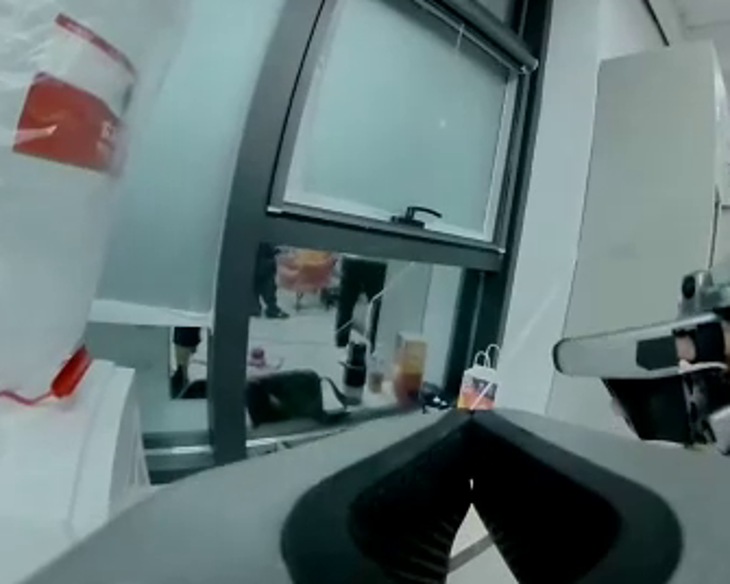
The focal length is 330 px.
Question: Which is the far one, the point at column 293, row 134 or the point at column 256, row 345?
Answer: The point at column 256, row 345.

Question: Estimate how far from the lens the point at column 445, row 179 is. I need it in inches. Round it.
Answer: 41 in.

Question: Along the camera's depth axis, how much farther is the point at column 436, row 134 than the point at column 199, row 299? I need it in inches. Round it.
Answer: 7 in.

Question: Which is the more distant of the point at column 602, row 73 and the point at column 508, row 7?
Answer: The point at column 508, row 7.

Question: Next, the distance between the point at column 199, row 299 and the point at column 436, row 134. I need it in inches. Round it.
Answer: 33 in.

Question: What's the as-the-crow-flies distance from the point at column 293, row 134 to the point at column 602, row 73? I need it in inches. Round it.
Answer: 42 in.

